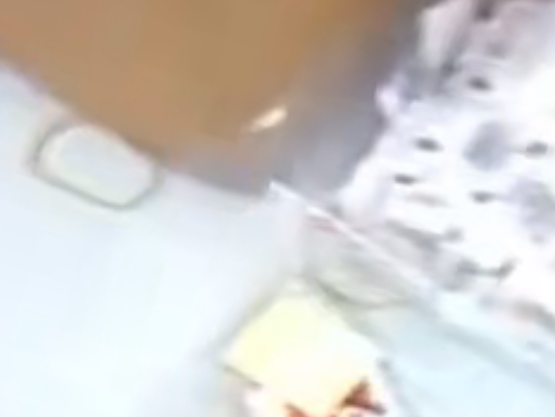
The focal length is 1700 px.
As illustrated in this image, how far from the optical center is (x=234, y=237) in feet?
1.85

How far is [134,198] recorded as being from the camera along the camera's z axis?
582 millimetres

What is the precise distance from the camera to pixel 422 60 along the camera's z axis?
56.2 cm

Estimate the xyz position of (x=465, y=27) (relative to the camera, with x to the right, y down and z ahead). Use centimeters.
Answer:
(6.2, -6.0, 56.0)

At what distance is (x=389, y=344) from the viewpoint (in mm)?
524

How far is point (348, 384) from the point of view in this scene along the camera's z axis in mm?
518

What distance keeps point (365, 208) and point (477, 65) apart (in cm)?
6.1

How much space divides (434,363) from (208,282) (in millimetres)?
86

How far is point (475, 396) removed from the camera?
508 millimetres

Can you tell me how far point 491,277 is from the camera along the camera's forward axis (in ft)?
1.68

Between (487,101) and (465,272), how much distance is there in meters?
0.06

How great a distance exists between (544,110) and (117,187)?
0.487ft

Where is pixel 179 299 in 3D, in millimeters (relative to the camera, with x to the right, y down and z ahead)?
(-32, 30, 561)

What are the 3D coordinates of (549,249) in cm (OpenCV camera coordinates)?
(8.2, 1.2, 51.3)

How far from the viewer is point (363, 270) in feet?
1.78

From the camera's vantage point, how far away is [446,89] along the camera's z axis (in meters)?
0.56
